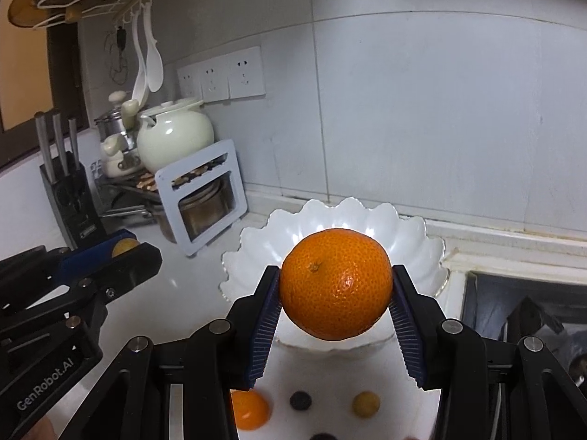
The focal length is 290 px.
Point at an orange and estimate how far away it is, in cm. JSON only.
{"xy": [336, 274], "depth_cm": 9.8}
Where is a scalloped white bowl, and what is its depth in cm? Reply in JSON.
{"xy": [406, 243], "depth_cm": 40.7}
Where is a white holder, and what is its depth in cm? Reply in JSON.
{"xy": [172, 197], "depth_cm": 40.8}
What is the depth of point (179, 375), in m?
0.061
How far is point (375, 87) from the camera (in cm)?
39.5
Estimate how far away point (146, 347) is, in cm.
6.1
